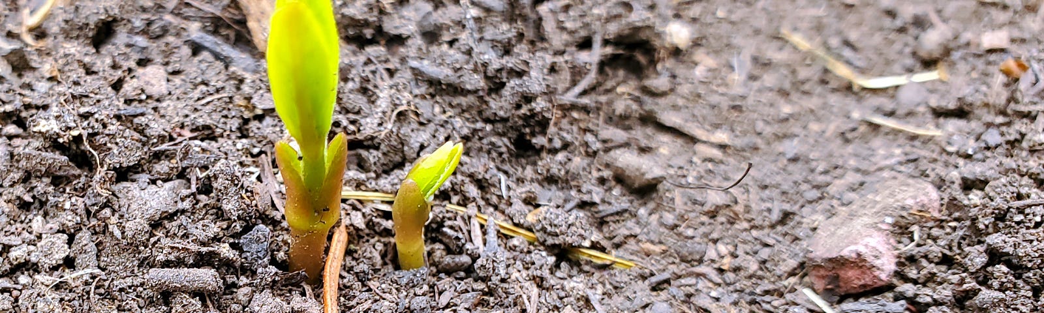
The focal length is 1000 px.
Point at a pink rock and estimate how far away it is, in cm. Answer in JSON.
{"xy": [866, 237], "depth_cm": 23.0}
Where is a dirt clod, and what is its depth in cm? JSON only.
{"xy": [184, 280], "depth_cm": 19.6}
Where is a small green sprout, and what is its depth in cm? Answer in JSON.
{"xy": [420, 201], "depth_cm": 19.9}
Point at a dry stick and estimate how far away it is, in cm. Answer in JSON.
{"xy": [504, 229], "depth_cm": 23.6}
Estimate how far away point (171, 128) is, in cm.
22.5
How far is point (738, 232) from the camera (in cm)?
24.6
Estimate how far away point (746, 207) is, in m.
0.25
